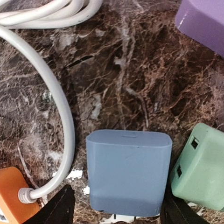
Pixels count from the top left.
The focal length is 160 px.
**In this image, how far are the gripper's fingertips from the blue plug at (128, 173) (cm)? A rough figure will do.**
3

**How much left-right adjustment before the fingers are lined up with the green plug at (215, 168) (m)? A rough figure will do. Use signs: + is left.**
-0.05

